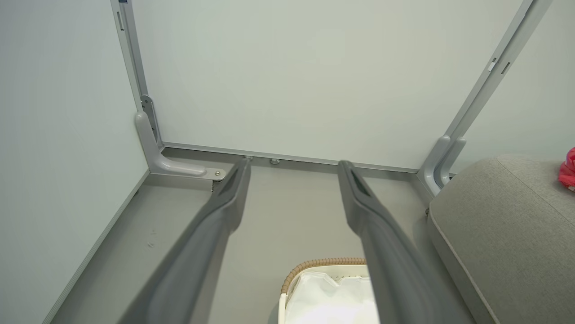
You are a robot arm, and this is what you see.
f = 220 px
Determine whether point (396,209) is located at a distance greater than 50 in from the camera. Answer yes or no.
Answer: No.
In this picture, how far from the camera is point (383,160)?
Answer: Roughly 32.8 in.
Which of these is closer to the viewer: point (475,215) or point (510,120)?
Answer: It's point (475,215).
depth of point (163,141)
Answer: Depth: 29.9 in.
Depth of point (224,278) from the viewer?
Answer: Maybe 20.6 in.
